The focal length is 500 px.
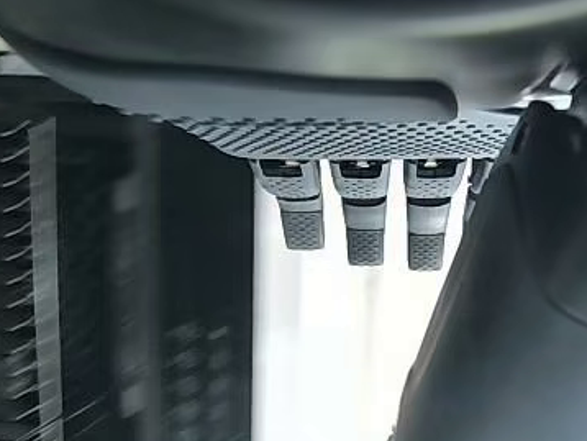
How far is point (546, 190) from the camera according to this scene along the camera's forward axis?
6.0cm

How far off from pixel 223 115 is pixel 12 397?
56.1cm

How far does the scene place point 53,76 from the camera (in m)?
0.073

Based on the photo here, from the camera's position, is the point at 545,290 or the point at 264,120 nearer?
the point at 545,290

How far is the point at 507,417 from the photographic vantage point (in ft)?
0.226

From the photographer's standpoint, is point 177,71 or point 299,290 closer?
point 177,71

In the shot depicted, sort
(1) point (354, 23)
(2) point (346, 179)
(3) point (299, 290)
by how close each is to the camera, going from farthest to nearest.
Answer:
1. (3) point (299, 290)
2. (2) point (346, 179)
3. (1) point (354, 23)

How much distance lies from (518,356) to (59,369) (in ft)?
1.780

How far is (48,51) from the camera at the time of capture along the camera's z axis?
0.068 meters

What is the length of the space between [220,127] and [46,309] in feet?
1.641

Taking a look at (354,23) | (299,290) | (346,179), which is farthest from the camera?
(299,290)

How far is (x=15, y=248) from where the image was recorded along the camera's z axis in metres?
0.528

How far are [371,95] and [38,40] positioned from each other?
0.129ft

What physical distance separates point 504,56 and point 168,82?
1.69 inches

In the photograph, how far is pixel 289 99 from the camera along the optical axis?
7.1 centimetres

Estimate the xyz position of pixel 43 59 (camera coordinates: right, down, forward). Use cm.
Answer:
(-2.9, -1.9, 7.0)

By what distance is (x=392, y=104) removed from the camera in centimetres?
6.9

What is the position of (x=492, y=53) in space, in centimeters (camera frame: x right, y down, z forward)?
(2.4, -2.0, 5.8)

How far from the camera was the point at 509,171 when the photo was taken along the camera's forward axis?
0.065 metres

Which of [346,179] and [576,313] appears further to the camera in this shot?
[346,179]

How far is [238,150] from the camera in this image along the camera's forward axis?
0.345ft

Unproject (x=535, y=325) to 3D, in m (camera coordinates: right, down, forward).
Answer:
(0.033, 0.014, 0.062)

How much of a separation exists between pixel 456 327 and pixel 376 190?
8.8 centimetres
